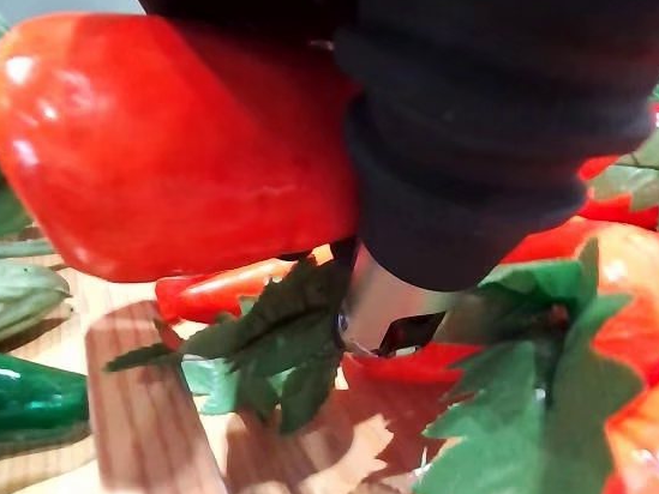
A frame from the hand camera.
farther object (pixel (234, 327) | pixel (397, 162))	Pixel (234, 327)
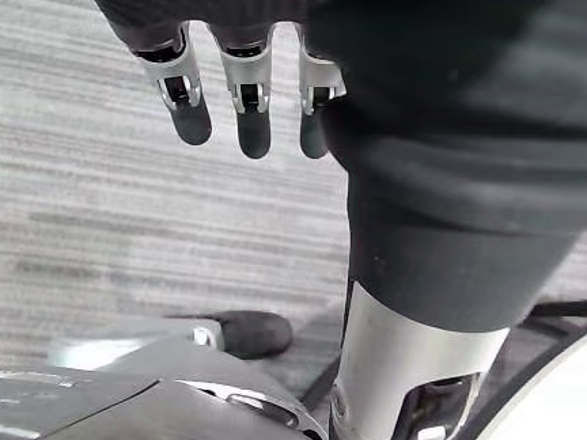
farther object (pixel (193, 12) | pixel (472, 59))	Pixel (193, 12)
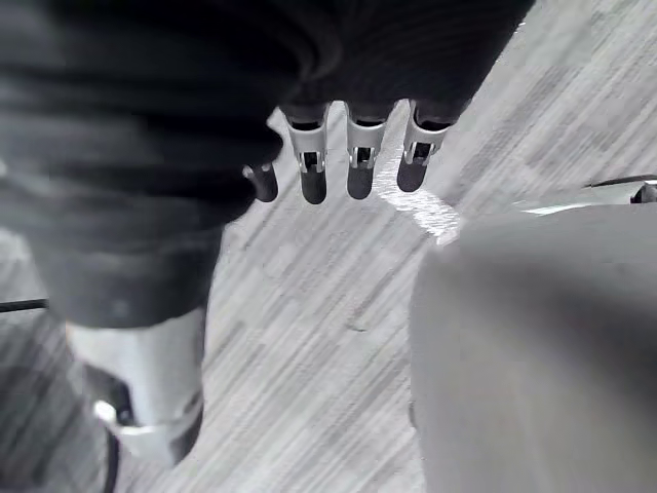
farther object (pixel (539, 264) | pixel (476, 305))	Pixel (539, 264)
